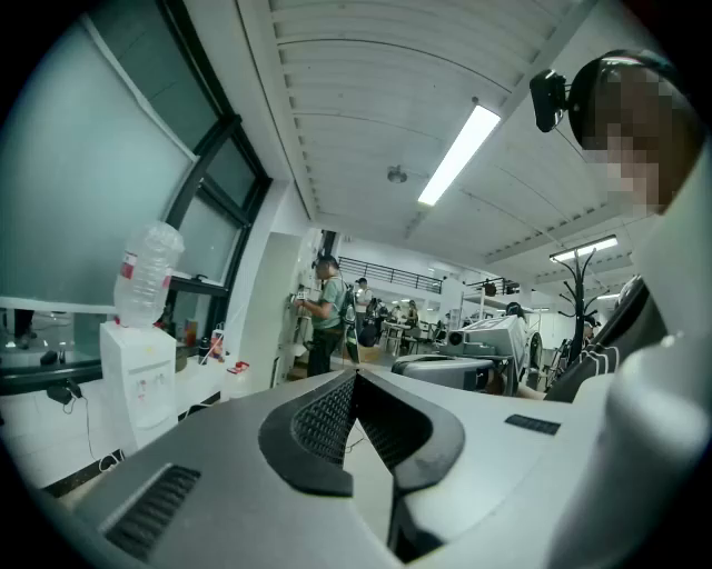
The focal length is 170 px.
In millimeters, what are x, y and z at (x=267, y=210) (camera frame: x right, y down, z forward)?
(-1044, -903, 1778)

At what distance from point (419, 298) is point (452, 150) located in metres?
3.69

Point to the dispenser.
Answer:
(139, 378)

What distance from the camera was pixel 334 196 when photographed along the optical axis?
251.8cm

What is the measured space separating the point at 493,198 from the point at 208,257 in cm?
331.2

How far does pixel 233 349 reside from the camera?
1530mm

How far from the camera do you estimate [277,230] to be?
192.0cm

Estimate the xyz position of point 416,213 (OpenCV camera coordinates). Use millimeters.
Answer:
(1000, -1169, 2507)

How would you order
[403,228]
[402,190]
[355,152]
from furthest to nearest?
[403,228] → [402,190] → [355,152]

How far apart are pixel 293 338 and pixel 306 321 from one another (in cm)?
41.0

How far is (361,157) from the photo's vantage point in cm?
167.7

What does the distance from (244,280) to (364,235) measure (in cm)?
222.3

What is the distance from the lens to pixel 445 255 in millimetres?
3178

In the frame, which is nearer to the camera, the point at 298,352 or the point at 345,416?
the point at 345,416

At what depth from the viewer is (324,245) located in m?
4.47

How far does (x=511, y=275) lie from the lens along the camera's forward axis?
3.09 meters

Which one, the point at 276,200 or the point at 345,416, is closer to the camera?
the point at 345,416

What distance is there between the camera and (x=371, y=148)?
1.52 m
